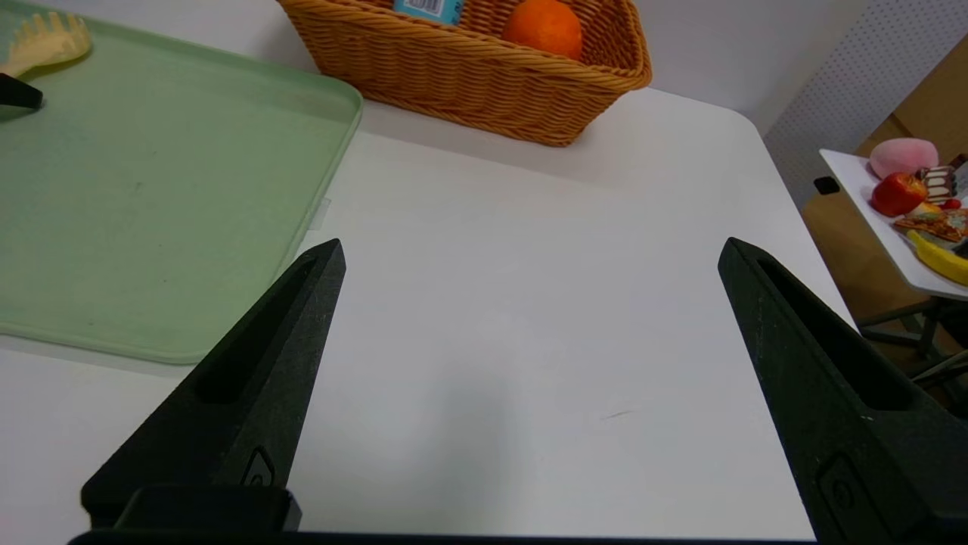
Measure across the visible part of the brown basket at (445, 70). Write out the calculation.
Physical size ≈ 26.2 cm
Opposite edges: (323, 73), (650, 73)
Apparent size = 650 − 323 = 327 px
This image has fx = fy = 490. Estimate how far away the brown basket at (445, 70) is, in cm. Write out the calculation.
Depth = focal length × physical size / apparent size = 490 × 26.2 / 327 = 39.3 cm
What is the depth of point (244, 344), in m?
0.090
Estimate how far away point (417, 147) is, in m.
0.396
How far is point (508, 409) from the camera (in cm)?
26.2
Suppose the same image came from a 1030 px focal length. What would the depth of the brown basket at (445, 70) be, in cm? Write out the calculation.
Depth = focal length × physical size / apparent size = 1030 × 26.2 / 327 = 82.5 cm
